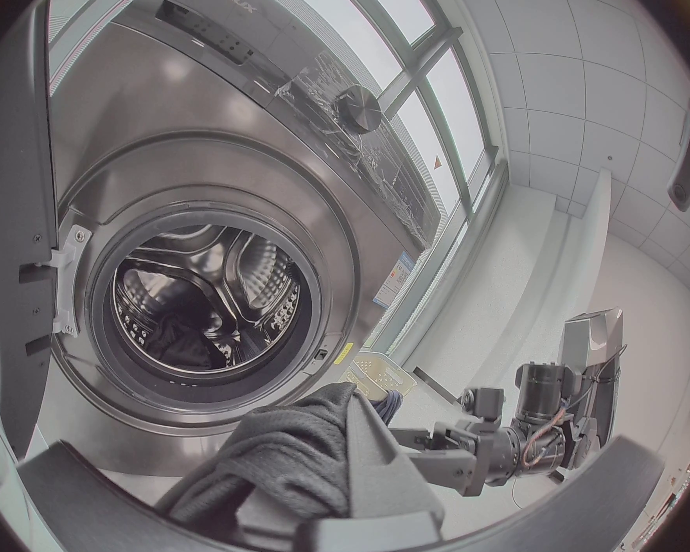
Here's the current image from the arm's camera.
**Which is nearest the camera out of point (326,324) and point (503,340)? Use a full sentence.**
Depth-wise, of point (326,324) and point (503,340), the nearer is point (326,324).

**What depth would a depth sensor at the camera report for point (485,170)? (in feet) Use a full sentence.**
The range from the camera to point (485,170) is 6.5 feet.

**Of the two, point (415,364) and point (207,360), which is closest to the camera? Use a full sentence.**
For point (415,364) versus point (207,360), closer to the camera is point (207,360).

**Compute the depth of point (466,300) in camera coordinates. (in feet) Use a full sentence.**
The depth of point (466,300) is 6.9 feet.

**I want to know how far point (421,352) is from the camera. (in feet) Use a full sentence.**
Measured from the camera, point (421,352) is 7.0 feet away.

